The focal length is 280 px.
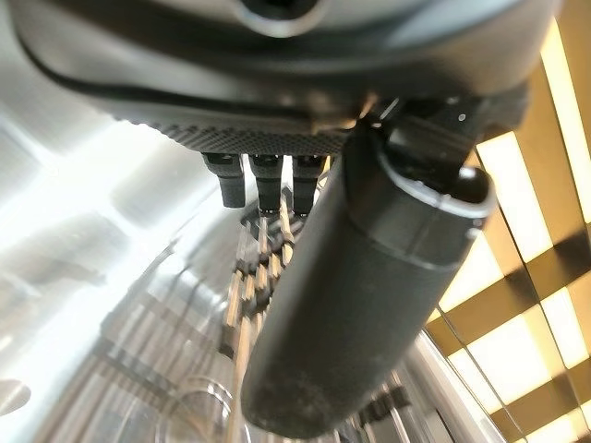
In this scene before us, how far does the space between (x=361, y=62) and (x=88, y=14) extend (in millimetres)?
39

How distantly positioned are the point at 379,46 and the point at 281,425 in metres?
0.089

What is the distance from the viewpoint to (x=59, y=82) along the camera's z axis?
49 millimetres

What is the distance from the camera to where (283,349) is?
0.066m

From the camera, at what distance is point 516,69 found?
0.049 meters

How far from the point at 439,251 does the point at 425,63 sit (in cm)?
3.1

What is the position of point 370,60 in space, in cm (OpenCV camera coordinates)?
(1.0, -2.7, 4.4)

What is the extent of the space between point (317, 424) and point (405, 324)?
3.8cm

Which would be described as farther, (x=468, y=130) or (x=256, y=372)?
(x=256, y=372)

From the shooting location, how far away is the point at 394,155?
5.2 cm

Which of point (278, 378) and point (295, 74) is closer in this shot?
point (295, 74)

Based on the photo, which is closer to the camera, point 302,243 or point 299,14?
point 299,14

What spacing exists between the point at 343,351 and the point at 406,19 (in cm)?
6.1

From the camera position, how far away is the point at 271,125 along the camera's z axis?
0.062 metres

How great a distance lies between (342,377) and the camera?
0.210 ft

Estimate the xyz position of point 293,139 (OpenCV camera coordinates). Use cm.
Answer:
(-0.4, -2.5, 7.4)

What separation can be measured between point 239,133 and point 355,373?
63 millimetres

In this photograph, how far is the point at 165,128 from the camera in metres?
0.068

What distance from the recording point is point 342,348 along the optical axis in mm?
61

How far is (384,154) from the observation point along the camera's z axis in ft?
0.169

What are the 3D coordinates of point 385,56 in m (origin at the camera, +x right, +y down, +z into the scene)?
(0.012, -0.028, 0.044)
